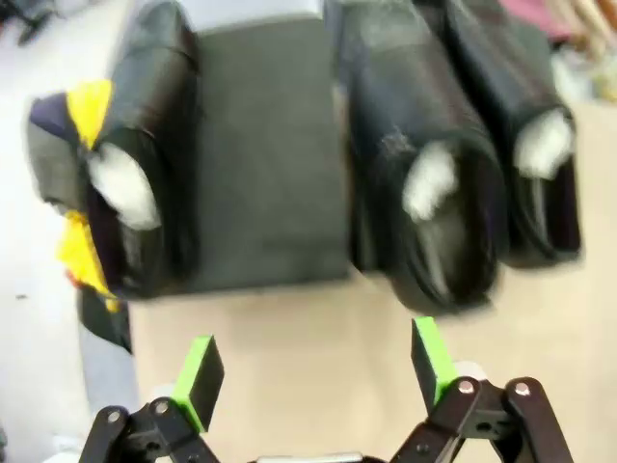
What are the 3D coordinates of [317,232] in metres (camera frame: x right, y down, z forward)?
(0.006, -0.004, 0.292)

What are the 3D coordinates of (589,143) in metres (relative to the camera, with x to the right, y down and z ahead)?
(0.382, -0.129, 0.358)

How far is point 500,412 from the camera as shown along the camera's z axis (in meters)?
0.080

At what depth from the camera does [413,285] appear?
0.695 ft

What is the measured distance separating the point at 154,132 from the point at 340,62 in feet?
0.539

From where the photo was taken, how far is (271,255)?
0.296 m

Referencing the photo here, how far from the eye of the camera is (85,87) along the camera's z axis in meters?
0.574

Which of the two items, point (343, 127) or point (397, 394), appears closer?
point (343, 127)

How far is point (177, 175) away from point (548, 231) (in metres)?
0.273

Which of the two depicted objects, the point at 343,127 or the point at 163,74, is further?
the point at 343,127

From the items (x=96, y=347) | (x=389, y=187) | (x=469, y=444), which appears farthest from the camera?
(x=96, y=347)

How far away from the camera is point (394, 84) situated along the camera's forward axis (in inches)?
8.80

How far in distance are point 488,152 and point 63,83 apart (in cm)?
219.1

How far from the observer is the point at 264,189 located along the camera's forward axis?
29.0 centimetres

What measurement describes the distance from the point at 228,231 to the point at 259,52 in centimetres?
16.1

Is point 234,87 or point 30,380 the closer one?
point 234,87

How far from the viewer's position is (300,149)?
285 mm

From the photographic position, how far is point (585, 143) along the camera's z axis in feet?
1.174

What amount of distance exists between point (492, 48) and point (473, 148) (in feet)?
0.338

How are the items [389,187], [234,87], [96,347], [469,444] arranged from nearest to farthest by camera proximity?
[389,187]
[234,87]
[469,444]
[96,347]

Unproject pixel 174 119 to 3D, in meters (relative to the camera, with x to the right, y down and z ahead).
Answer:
(-0.099, -0.086, 0.233)

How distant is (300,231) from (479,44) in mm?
216

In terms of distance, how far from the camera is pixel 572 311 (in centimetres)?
33.3
